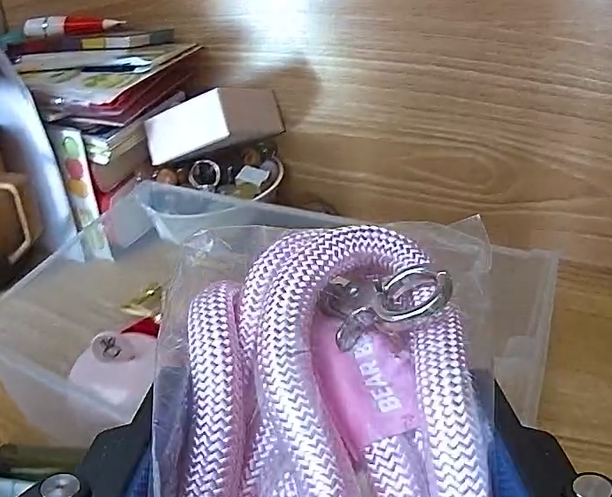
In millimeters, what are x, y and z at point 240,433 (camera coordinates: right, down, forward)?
(-12, 33, 94)

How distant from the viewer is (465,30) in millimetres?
324

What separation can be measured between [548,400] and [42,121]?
0.379m

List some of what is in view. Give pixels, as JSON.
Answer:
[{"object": "bagged pink rope", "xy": [321, 455]}]

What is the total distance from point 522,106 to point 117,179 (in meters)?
0.292

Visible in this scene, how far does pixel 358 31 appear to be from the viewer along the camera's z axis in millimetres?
355

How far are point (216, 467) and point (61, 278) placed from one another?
24.6cm

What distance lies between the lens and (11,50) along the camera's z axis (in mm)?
417

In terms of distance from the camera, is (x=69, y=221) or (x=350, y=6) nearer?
(x=350, y=6)

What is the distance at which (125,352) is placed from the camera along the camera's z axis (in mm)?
254

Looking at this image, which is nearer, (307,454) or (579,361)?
(307,454)

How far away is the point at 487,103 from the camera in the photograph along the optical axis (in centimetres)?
34.4

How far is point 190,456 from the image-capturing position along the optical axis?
91 millimetres

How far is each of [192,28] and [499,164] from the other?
0.256m

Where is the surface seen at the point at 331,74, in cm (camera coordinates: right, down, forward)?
(1.8, -12.4, 38.0)

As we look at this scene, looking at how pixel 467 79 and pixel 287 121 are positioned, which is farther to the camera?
pixel 287 121

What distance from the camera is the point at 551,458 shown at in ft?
0.268

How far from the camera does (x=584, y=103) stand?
314mm
